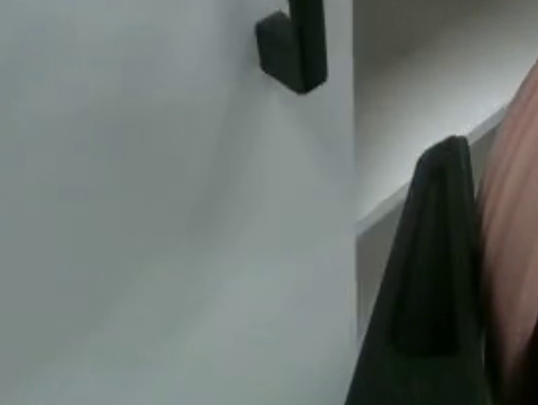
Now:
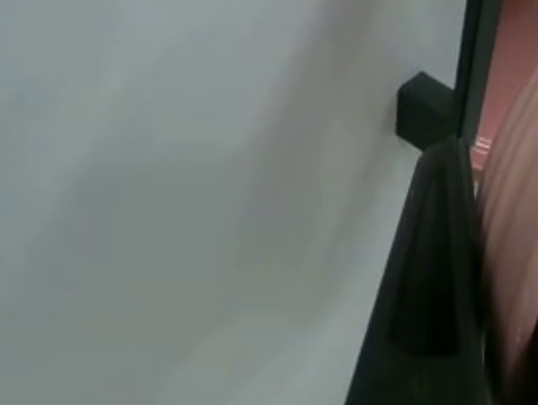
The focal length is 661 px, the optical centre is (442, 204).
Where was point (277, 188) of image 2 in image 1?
[114, 86]
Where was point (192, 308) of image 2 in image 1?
[39, 184]
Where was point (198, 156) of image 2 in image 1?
[19, 40]
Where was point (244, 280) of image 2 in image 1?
[92, 168]
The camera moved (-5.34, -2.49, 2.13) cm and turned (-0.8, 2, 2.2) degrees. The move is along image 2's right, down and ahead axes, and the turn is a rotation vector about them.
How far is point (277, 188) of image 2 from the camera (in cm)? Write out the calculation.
In image 1: (114, 86)
Lens distortion: small
Without the rotation = (114, 86) rotated by (0.8, -2, -2.2) degrees = (79, 88)
Disparity in x = 79 − 277 = -198 px
Pixels from centre = 79 − 442 = -363 px
Depth = (focal length × move right − pixels from centre × move ahead) ÷ disparity = (661 × (-5.34) − (-363) × 2.13) ÷ (-198) = (-3529.74 − (-773.19)) ÷ (-198) = -2756.55 ÷ (-198) = 13.9 cm
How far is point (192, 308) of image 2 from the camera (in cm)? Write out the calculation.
In image 1: (39, 184)
Lens distortion: small
Without the rotation = (39, 184) rotated by (0.8, -2, -2.2) degrees = (6, 190)
Disparity in x = 6 − 192 = -186 px
Pixels from centre = 6 − 442 = -436 px
Depth = (focal length × move right − pixels from centre × move ahead) ÷ disparity = (661 × (-5.34) − (-436) × 2.13) ÷ (-186) = (-3529.74 − (-928.68)) ÷ (-186) = -2601.06 ÷ (-186) = 14.0 cm
